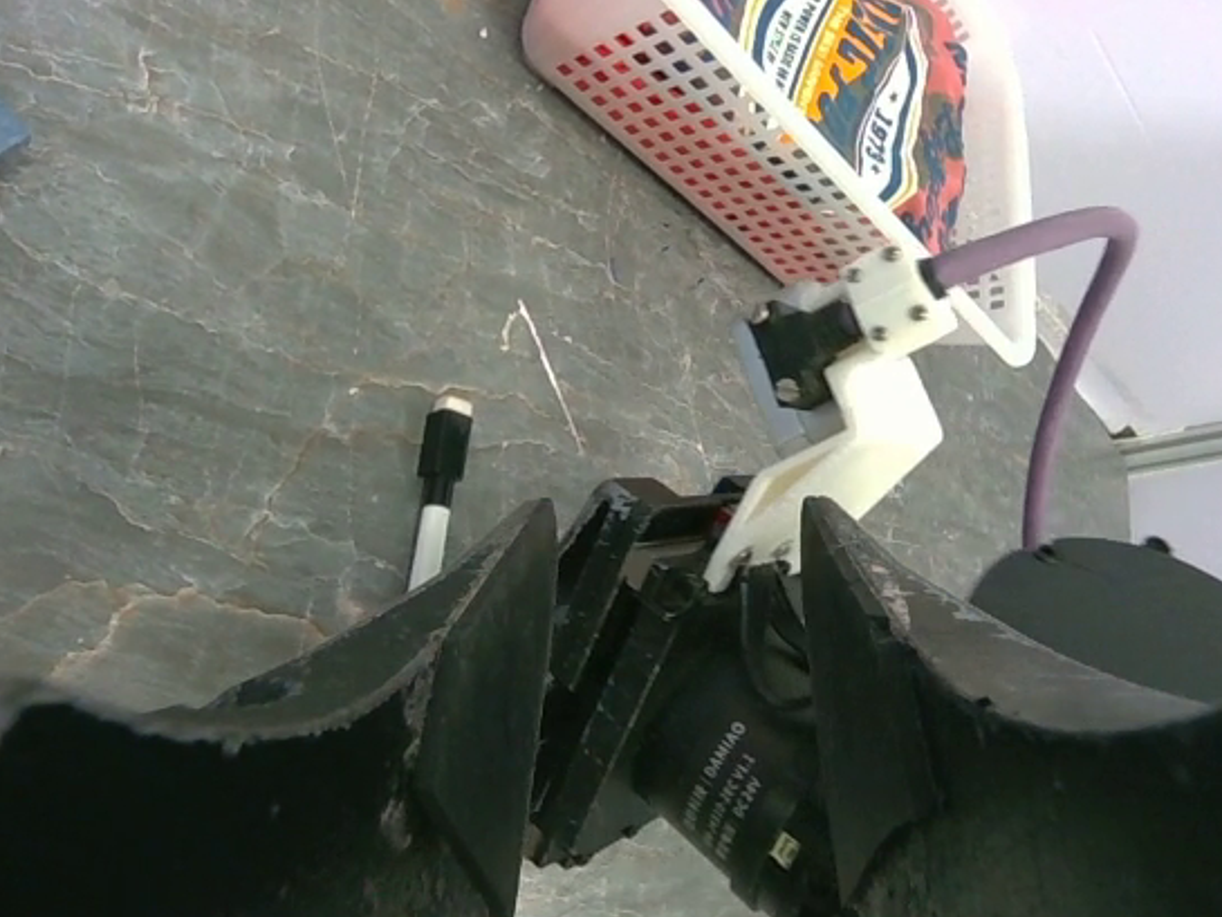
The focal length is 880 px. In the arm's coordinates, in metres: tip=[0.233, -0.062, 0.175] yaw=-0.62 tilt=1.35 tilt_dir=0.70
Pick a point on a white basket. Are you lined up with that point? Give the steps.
White basket: pixel (700, 117)
Spot straight below the gripper: (252, 609)
Gap right in the picture ≈ 0.126 m
Gap up in the picture ≈ 0.213 m
Picture right, in the arm's axes = (cos(yaw), sin(yaw)) = (cos(-0.62), sin(-0.62)) = (0.814, -0.581)
Picture up, in the arm's axes = (-sin(yaw), cos(yaw)) = (0.581, 0.814)
Move = gap right × picture right + gap up × picture up = 0.126 × (0.814, -0.581) + 0.213 × (0.581, 0.814) = (0.226, 0.100) m
Goal = tip + move = (0.233, -0.062) + (0.226, 0.100) = (0.459, 0.038) m
Length of the move = √(0.226² + 0.100²) = 0.247 m
Lined up (within 0.02 m)? 0.247 ≥ 0.02, so no
